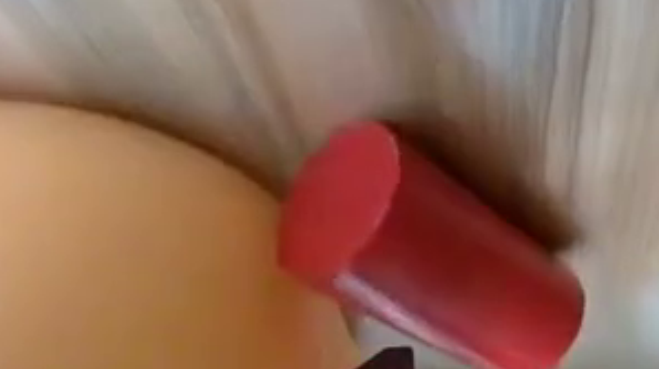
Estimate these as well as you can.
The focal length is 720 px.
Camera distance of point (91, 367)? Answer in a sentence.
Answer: Point (91, 367) lies at roughly 4.5 in from the camera.
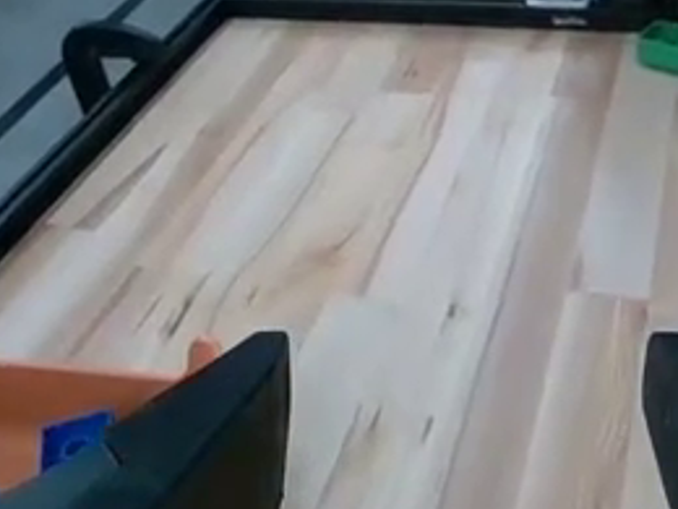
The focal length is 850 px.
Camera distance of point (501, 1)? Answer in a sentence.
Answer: Point (501, 1) lies at roughly 28.1 in from the camera.
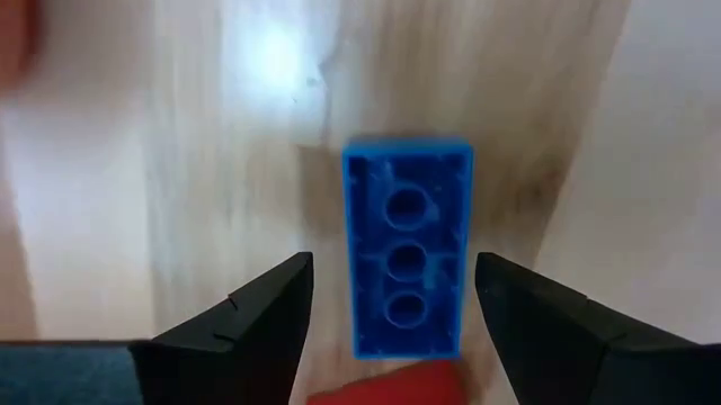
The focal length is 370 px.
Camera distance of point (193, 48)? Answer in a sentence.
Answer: Point (193, 48) lies at roughly 4.0 in from the camera.
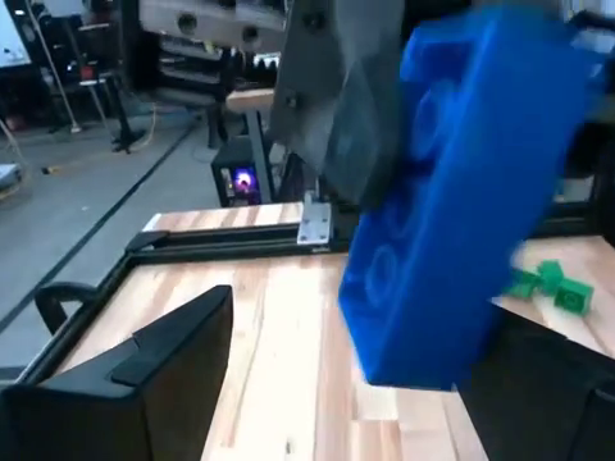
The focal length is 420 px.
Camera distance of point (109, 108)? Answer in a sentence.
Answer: Point (109, 108) lies at roughly 201.1 in from the camera.
